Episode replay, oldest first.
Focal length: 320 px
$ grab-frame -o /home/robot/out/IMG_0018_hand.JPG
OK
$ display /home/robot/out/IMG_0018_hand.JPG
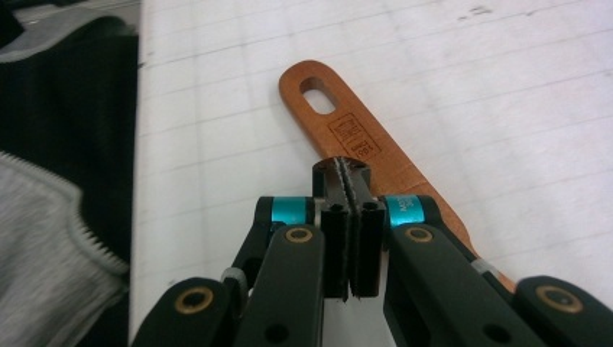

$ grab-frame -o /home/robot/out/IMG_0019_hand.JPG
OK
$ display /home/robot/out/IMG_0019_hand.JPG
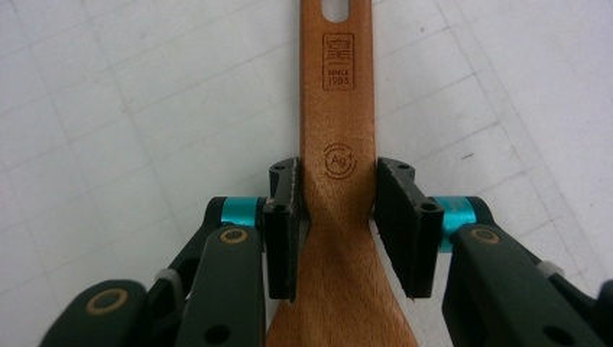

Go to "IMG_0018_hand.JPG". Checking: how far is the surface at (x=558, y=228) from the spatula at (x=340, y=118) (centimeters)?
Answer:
8.1
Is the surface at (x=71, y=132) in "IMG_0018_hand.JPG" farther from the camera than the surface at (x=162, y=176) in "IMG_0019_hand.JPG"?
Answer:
Yes.
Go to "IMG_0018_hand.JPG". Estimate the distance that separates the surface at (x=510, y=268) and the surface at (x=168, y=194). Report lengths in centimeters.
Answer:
12.0
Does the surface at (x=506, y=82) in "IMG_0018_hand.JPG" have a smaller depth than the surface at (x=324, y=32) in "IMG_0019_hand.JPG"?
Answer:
No.
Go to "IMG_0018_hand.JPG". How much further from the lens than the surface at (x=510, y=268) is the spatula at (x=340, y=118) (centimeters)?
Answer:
2.4
